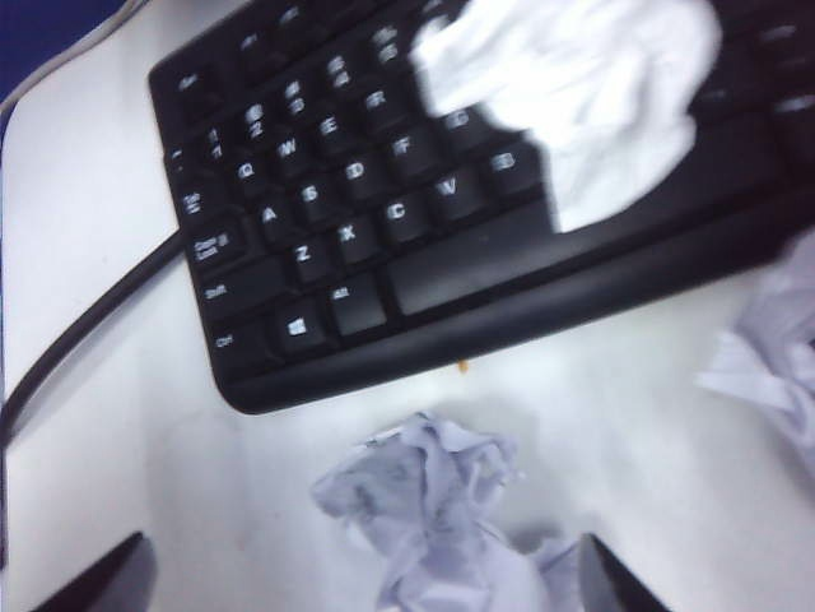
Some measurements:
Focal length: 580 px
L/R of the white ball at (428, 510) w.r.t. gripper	Right.
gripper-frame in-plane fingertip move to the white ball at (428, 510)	Right by 1.2 cm, then down by 5.8 cm.
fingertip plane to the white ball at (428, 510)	5.8 cm.
